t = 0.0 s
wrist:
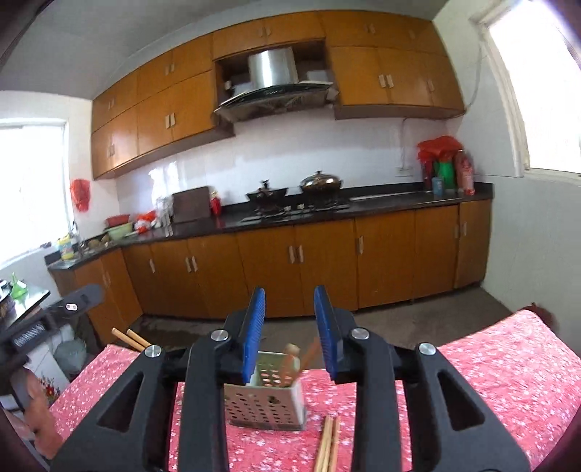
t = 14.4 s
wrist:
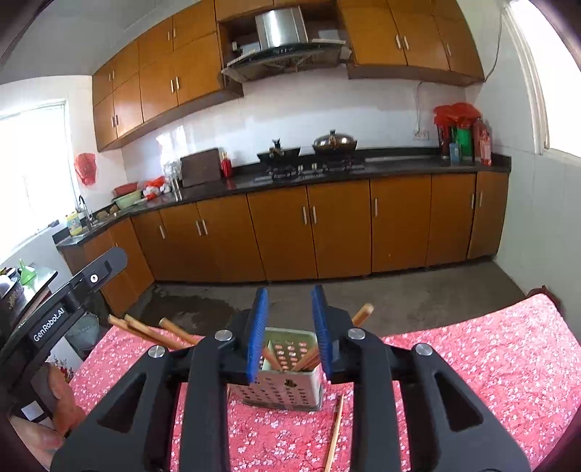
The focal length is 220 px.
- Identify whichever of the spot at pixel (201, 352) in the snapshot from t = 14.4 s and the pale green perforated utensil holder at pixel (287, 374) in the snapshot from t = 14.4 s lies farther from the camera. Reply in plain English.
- Looks like the pale green perforated utensil holder at pixel (287, 374) in the snapshot from t = 14.4 s.
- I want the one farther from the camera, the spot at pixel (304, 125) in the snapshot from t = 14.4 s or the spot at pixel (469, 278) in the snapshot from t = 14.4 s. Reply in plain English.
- Looks like the spot at pixel (304, 125) in the snapshot from t = 14.4 s.
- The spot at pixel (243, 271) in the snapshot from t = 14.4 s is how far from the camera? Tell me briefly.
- I'd estimate 1.63m.
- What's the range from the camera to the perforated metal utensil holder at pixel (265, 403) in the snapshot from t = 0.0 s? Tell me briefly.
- About 0.24m from the camera.
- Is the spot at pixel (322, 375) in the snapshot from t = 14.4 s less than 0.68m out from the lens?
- yes
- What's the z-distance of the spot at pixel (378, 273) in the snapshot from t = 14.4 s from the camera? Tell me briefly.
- 1.55m.
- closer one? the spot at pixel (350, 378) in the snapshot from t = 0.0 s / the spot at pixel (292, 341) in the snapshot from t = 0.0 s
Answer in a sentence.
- The spot at pixel (350, 378) in the snapshot from t = 0.0 s sits closer.
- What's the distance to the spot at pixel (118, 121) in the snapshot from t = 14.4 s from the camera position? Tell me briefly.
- About 1.44m.
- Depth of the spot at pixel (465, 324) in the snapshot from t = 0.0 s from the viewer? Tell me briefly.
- Looks like 1.07m.
